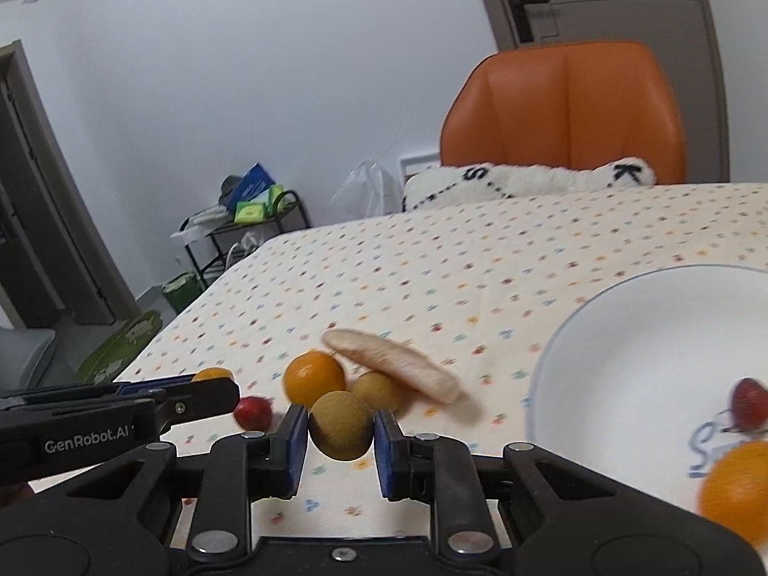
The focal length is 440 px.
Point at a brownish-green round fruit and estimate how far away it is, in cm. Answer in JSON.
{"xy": [342, 424], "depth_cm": 12.7}
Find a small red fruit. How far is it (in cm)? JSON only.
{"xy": [253, 412], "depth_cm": 25.5}
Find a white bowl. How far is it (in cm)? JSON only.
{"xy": [623, 336], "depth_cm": 19.3}
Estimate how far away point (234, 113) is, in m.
1.837
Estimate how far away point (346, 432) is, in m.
0.127
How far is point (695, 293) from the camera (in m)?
0.185
